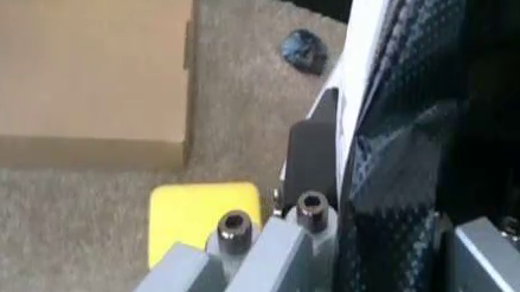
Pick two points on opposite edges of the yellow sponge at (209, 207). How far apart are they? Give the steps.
Real span ~ 11.1 cm
Opposite edges: (150, 229), (256, 190)
Apparent span = sqrt((256 - 150)**2 + (229 - 190)**2) = 113 px
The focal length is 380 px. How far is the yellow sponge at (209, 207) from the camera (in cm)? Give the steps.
Distance = focal length * real span / apparent span = 380 * 11.1 / 113 = 37.3 cm
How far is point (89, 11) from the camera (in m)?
0.405
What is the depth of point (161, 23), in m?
0.428
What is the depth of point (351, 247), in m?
0.084
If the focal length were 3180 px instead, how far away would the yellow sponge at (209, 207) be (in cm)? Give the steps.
Distance = focal length * real span / apparent span = 3180 * 11.1 / 113 = 312.4 cm
